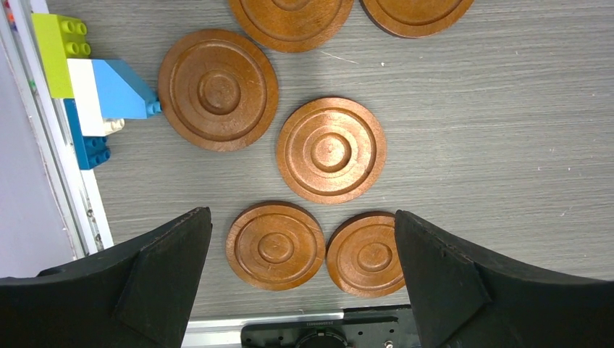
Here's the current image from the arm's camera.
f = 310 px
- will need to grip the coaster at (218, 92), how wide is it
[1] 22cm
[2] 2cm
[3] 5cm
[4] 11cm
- 4
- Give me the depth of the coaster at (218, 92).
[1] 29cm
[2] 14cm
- 1
